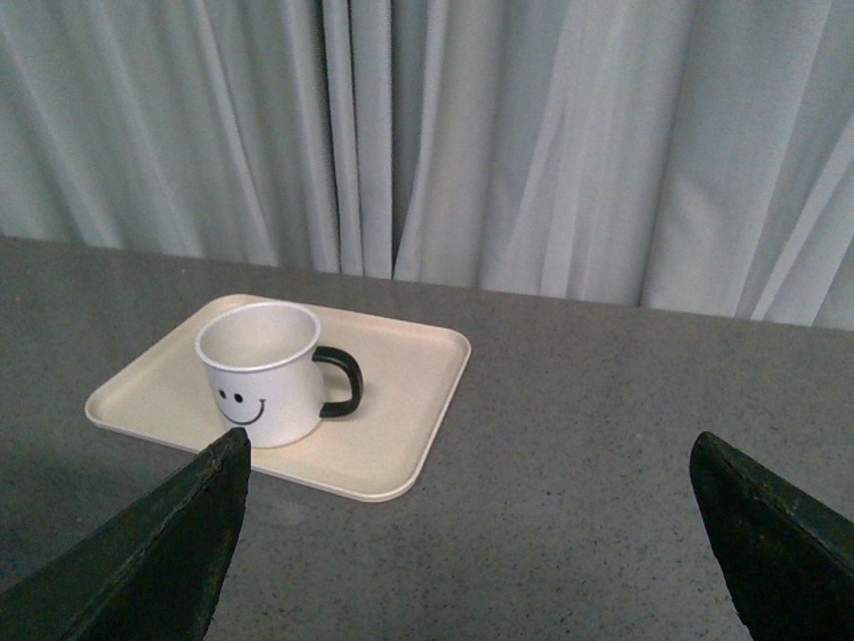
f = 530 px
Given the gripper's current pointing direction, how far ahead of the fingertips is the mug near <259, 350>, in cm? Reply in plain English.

The forward distance from the fingertips along the gripper's axis to the mug near <259, 350> is 30.7 cm.

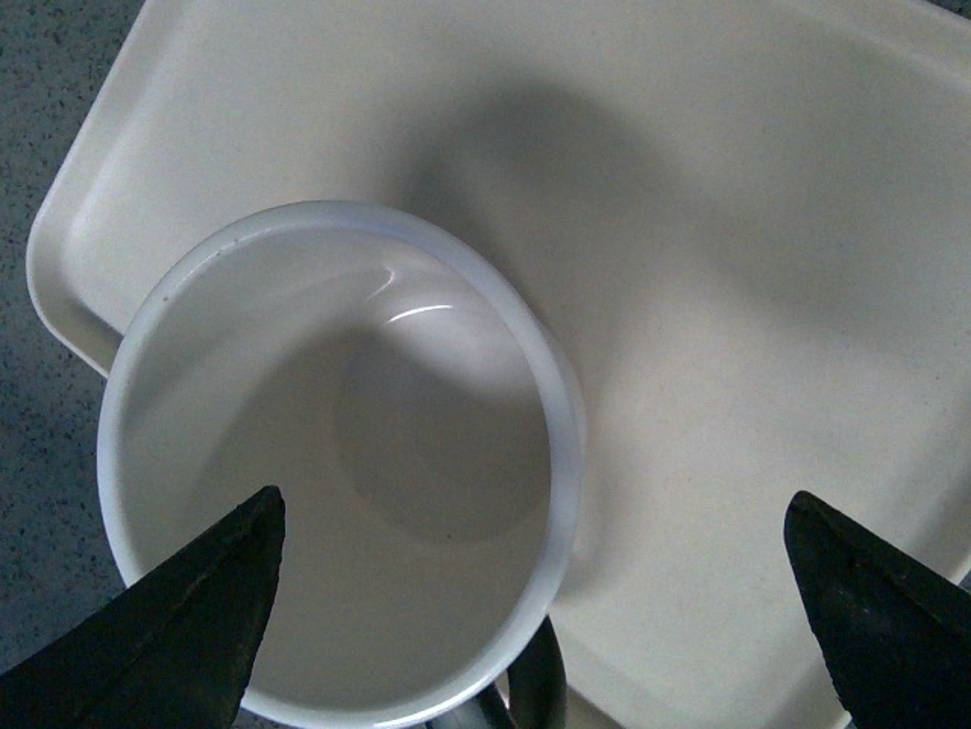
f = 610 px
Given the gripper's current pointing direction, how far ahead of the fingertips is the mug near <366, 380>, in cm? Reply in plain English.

The forward distance from the fingertips along the gripper's axis to the mug near <366, 380> is 8.7 cm.

